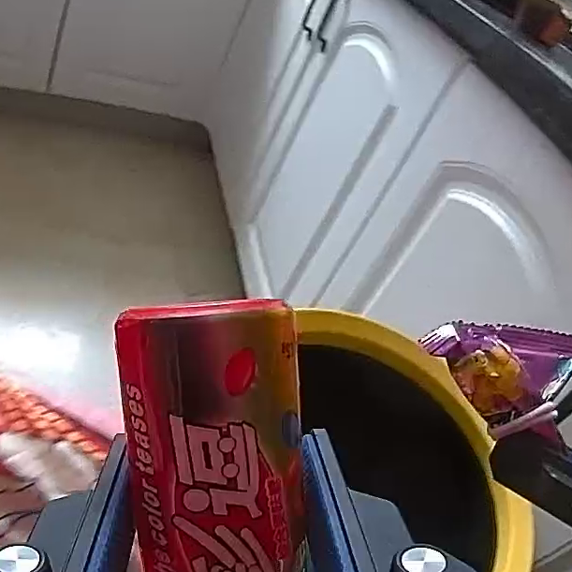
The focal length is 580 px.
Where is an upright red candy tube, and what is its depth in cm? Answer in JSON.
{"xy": [214, 519], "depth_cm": 9.5}
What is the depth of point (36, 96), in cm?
133.4
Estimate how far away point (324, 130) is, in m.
0.836
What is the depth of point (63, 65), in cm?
127.9
